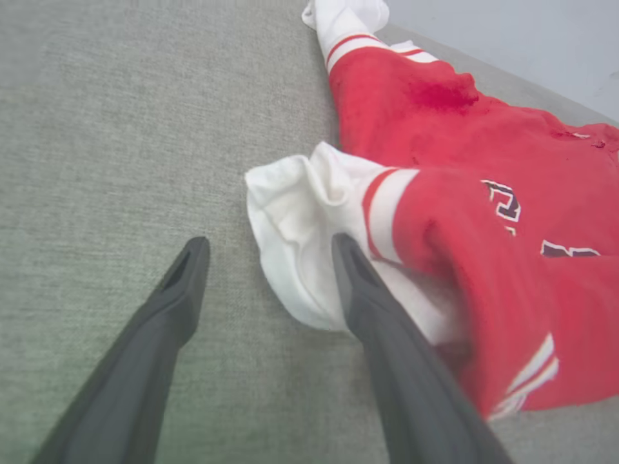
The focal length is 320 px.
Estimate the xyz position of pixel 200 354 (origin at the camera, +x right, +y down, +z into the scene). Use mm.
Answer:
(-37, 41, 106)

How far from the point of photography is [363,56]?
17.3 centimetres

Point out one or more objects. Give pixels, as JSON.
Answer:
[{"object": "sleeve", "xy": [293, 212]}]

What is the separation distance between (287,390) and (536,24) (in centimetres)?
69.0

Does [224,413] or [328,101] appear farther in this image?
[328,101]

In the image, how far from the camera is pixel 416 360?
0.214ft

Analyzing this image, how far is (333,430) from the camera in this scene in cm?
11.4

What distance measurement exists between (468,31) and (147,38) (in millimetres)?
549

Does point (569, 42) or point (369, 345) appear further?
point (569, 42)

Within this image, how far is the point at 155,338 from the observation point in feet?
0.225

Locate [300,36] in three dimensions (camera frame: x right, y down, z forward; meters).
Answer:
(-0.007, -0.146, 0.228)

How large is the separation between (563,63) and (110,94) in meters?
0.769

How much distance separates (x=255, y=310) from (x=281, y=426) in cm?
4.0

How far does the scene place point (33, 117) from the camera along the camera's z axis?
11.8cm

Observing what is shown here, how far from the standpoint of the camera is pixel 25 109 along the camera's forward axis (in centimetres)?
11.9

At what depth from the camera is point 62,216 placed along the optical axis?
10.6 centimetres

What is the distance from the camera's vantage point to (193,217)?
12.5 cm

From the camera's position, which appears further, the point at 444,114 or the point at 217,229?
the point at 444,114
